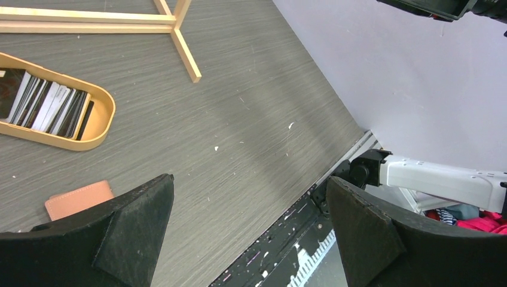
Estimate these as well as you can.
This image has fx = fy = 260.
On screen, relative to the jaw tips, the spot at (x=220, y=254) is lower.
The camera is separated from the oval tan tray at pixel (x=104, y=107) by 0.416 m.
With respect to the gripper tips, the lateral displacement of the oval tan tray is 0.238 m to the left.
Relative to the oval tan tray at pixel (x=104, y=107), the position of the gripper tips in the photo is lower.
